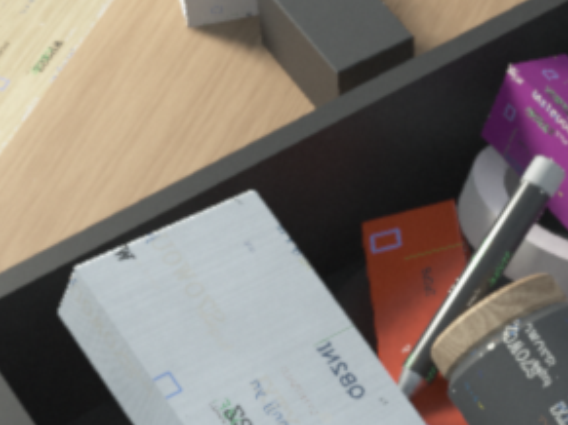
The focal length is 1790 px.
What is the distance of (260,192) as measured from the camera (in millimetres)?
862

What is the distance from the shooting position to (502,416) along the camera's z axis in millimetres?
737

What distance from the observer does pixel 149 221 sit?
2.721 ft

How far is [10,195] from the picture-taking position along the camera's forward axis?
99.9 centimetres

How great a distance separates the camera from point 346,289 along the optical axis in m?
0.92

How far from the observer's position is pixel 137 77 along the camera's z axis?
104.7cm

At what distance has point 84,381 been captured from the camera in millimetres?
886

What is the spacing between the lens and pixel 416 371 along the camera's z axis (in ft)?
2.62

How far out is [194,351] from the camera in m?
0.74
